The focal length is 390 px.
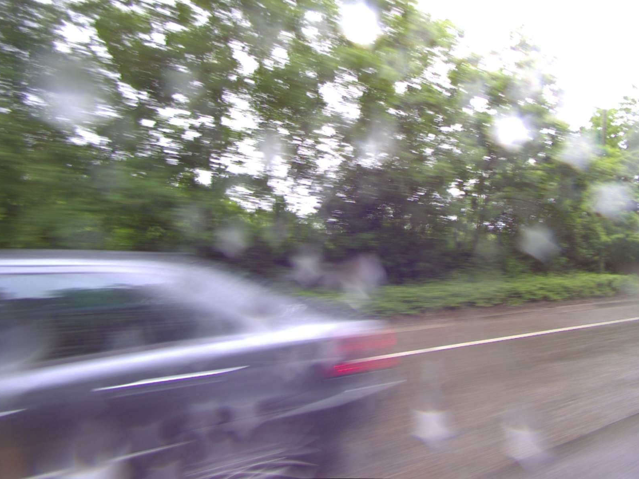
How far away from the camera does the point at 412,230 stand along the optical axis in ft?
31.7

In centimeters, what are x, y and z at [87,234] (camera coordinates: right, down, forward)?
(-361, -7, 642)

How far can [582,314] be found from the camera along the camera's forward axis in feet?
26.8

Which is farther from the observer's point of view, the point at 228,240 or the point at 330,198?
the point at 228,240

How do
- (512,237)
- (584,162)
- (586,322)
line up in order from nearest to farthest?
(586,322) < (584,162) < (512,237)

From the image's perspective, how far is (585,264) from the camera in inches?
487

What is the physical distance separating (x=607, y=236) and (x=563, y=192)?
308 cm

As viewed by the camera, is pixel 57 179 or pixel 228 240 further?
pixel 228 240

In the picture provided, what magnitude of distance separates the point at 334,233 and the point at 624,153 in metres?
12.9

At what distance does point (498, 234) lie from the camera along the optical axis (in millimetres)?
12700

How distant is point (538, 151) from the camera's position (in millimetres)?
9189

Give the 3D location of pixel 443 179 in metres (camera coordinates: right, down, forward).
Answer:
(2.25, -1.05, 6.99)

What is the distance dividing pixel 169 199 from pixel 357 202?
13.7 ft

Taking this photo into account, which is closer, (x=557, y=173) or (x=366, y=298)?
(x=366, y=298)

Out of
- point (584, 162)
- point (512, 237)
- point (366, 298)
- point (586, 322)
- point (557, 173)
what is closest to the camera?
point (366, 298)

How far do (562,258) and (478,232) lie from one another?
2574mm

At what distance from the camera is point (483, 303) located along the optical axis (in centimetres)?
812

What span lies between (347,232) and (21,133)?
6.00 meters

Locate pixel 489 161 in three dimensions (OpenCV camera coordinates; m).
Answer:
(4.30, -1.89, 9.65)

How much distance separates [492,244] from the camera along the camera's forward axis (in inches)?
478

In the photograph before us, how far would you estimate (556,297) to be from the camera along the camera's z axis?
30.5ft

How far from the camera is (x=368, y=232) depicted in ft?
26.0

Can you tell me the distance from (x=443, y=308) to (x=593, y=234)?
7.92 meters
